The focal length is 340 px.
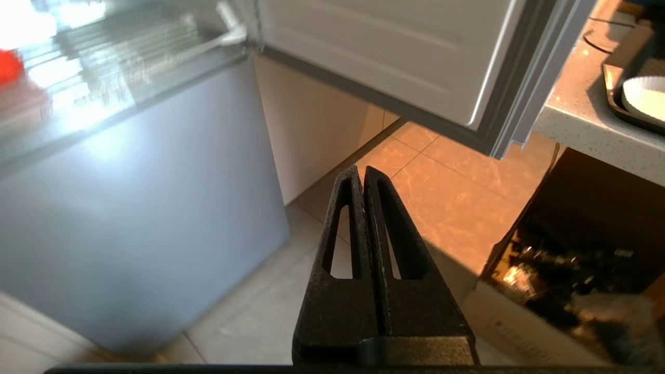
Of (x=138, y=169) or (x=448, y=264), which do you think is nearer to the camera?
(x=138, y=169)

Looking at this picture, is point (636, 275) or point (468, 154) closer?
point (636, 275)

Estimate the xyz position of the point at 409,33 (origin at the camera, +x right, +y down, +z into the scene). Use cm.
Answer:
(8.7, -17.9, 38.6)

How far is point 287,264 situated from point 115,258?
59.1 cm

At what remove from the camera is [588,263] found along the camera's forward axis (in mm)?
1078

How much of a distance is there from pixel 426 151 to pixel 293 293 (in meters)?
0.88

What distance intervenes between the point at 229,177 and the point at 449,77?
0.63 meters

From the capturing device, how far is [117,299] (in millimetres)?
795

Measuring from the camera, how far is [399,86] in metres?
0.44

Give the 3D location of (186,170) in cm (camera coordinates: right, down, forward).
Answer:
(-33.1, -3.9, 75.3)

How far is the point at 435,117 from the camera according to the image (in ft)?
1.42

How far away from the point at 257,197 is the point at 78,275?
455 mm

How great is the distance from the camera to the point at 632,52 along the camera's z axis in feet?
1.44

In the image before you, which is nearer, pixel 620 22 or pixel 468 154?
pixel 620 22

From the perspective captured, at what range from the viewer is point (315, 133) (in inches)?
45.46

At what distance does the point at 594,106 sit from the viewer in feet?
1.32

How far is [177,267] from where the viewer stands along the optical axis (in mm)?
887

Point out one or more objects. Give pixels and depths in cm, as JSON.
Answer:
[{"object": "counter", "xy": [586, 134], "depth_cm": 39.6}]
